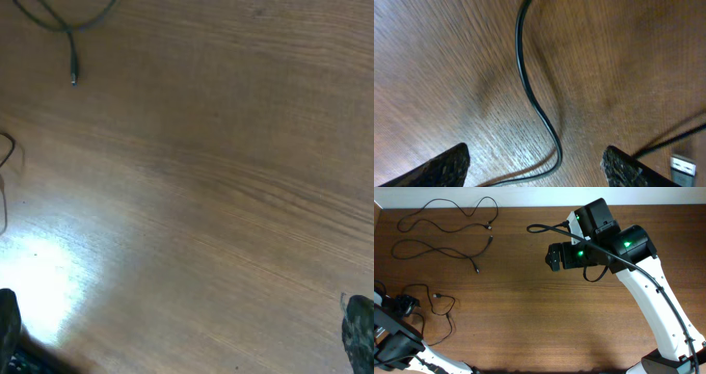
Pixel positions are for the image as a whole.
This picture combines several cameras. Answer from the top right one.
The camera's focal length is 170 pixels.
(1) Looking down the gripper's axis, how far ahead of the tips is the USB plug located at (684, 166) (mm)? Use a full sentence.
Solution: The approach-axis offset between the TCP and the USB plug located at (684, 166) is 22 millimetres.
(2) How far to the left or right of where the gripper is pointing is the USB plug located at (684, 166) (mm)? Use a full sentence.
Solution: For the fingers to line up with the USB plug located at (684, 166), the hand should shift 114 millimetres to the right.
